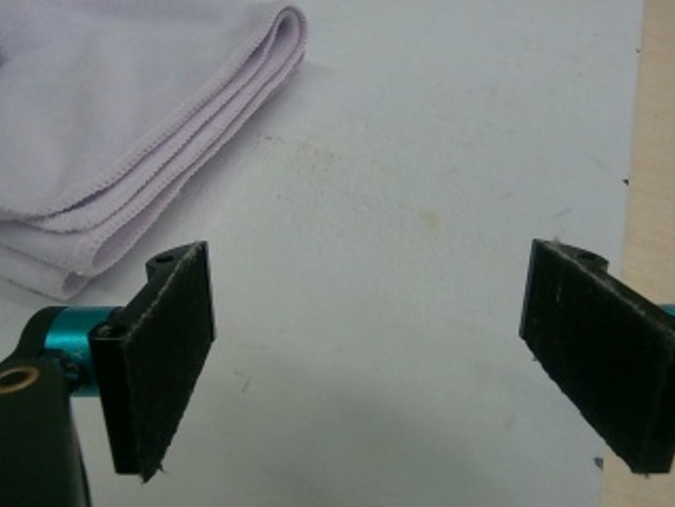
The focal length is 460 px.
I'd like the distance from the camera to the towel at (85, 136). -> about 18.9 cm
Point (129, 224) or point (159, 332): which one is farther away from the camera? -> point (129, 224)
I want to know how far point (159, 412) is from the camera. -> about 7.3 cm
